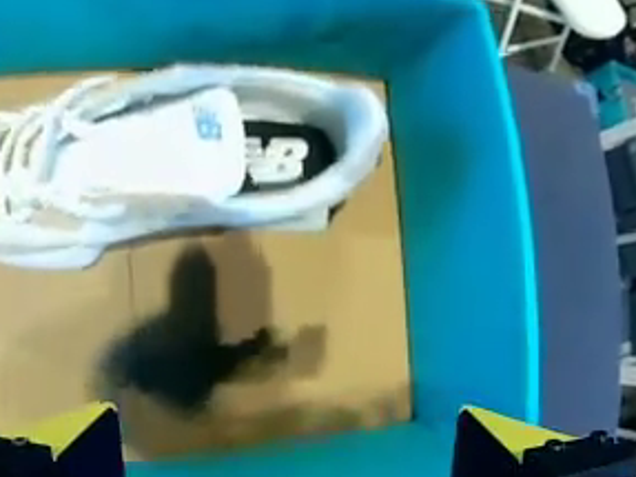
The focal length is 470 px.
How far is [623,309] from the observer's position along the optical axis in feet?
4.189

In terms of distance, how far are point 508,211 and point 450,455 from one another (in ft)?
0.518

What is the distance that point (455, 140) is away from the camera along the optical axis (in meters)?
0.304

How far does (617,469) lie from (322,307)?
0.283 meters

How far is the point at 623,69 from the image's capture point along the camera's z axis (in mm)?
1636

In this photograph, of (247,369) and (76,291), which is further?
(247,369)

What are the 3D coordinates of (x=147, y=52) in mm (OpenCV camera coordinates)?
(-118, -131, 293)

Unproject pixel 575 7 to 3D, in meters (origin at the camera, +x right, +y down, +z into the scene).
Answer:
(0.764, -0.673, 1.100)

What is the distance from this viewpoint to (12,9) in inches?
8.13

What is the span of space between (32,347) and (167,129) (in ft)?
0.589

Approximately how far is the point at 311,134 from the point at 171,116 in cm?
10.7

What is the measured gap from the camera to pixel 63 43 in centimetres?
25.8

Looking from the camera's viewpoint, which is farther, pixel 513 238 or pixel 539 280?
pixel 539 280

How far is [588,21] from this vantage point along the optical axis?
1.111m

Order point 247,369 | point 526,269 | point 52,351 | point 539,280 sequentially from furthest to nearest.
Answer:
1. point 539,280
2. point 247,369
3. point 52,351
4. point 526,269

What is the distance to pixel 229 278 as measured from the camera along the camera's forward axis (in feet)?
1.061

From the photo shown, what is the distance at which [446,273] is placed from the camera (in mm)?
322

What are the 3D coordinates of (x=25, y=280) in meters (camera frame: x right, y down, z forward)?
(-0.199, 0.028, 0.273)

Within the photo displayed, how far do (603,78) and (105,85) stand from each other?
6.818 feet

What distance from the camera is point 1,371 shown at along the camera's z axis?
258 mm

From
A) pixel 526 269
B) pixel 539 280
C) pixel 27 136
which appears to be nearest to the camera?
pixel 27 136

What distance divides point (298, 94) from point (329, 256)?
129mm

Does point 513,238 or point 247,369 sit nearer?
point 513,238
